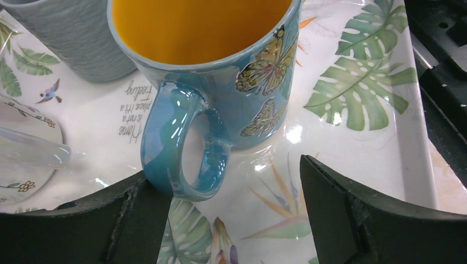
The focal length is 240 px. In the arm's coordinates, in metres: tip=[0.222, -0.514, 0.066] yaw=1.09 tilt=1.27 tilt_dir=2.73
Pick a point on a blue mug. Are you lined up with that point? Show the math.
Blue mug: at (232, 89)
Going straight down, the gripper lands at: (247, 175)
Error right in the picture ≈ 0.011 m, ignoring height (the point only appears left of the landing spot because of the viewpoint)
Error up in the picture ≈ 0.016 m
Picture right, in the arm's axes = (cos(yaw), sin(yaw)) = (cos(1.09), sin(1.09)) = (0.462, 0.887)
Picture up, in the arm's axes = (-sin(yaw), cos(yaw)) = (-0.887, 0.462)
Move = error right × picture right + error up × picture up = 0.011 × (0.462, 0.887) + 0.016 × (-0.887, 0.462) = (-0.009, 0.017) m
Goal = tip + move = (0.222, -0.514) + (-0.009, 0.017) = (0.213, -0.497) m
Distance to move = √((-0.009)² + 0.017²) = 0.019 m
Lined up (within 0.02 m)? 0.019 < 0.02, so yes
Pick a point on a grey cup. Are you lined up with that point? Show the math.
Grey cup: at (65, 22)
Going straight down, the gripper lands at: (247, 175)
Error right in the picture ≈ -0.120 m
Error up in the picture ≈ 0.100 m
Picture right, in the arm's axes = (cos(yaw), sin(yaw)) = (cos(1.09), sin(1.09)) = (0.462, 0.887)
Picture up, in the arm's axes = (-sin(yaw), cos(yaw)) = (-0.887, 0.462)
Move = error right × picture right + error up × picture up = -0.120 × (0.462, 0.887) + 0.100 × (-0.887, 0.462) = (-0.144, -0.060) m
Goal = tip + move = (0.222, -0.514) + (-0.144, -0.060) = (0.078, -0.574) m
Distance to move = √((-0.144)² + (-0.060)²) = 0.156 m
Lined up (within 0.02 m)? 0.156 ≥ 0.02, so no
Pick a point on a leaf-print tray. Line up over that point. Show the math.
Leaf-print tray: at (354, 125)
Going straight down, the gripper lands at: (247, 175)
Error right in the picture ≈ 0.085 m
Error up in the picture ≈ 0.038 m
Picture right, in the arm's axes = (cos(yaw), sin(yaw)) = (cos(1.09), sin(1.09)) = (0.462, 0.887)
Picture up, in the arm's axes = (-sin(yaw), cos(yaw)) = (-0.887, 0.462)
Move = error right × picture right + error up × picture up = 0.085 × (0.462, 0.887) + 0.038 × (-0.887, 0.462) = (0.006, 0.093) m
Goal = tip + move = (0.222, -0.514) + (0.006, 0.093) = (0.228, -0.421) m
Distance to move = √(0.006² + 0.093²) = 0.093 m
Already lined up (within 0.02 m)? 0.093 ≥ 0.02, so no
